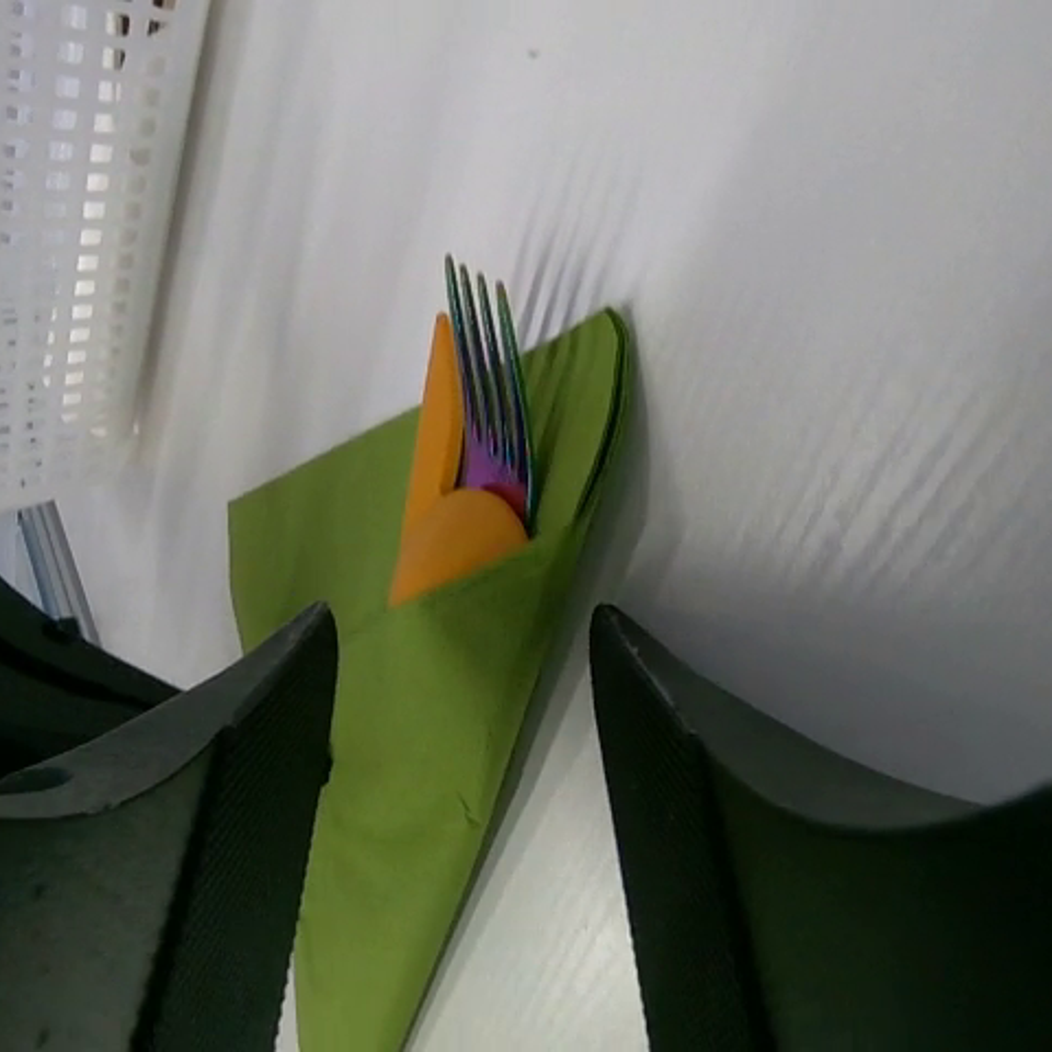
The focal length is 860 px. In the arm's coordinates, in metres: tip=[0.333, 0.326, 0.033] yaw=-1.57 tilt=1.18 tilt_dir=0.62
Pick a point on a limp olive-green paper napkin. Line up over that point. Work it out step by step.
Limp olive-green paper napkin: at (439, 669)
Where the gripper would land: (519, 622)
Error right in the image ≈ -0.023 m
Error up in the image ≈ -0.012 m
Image right, in the arm's axes = (cos(yaw), sin(yaw)) = (cos(-1.57), sin(-1.57)) = (0.001, -1.000)
Image up, in the arm's axes = (-sin(yaw), cos(yaw)) = (1.000, 0.001)
Move = error right × image right + error up × image up = -0.023 × (0.001, -1.000) + (-0.012) × (1.000, 0.001) = (-0.012, 0.023) m
New position = tip + move = (0.333, 0.326) + (-0.012, 0.023) = (0.321, 0.349) m
Length of the move = √((-0.012)² + 0.023²) = 0.026 m
Lined up before the move (within 0.02 m)? 0.026 ≥ 0.02, so no
